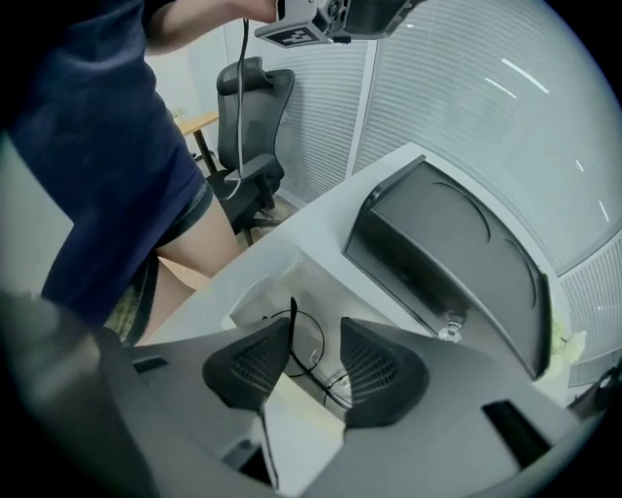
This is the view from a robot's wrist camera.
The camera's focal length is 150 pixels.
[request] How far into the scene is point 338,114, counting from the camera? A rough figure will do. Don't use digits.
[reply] fifty-two centimetres
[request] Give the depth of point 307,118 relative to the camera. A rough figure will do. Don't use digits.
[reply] sixty-two centimetres
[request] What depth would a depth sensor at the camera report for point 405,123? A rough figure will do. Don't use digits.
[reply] thirty-eight centimetres
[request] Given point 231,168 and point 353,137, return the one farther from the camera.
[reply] point 231,168
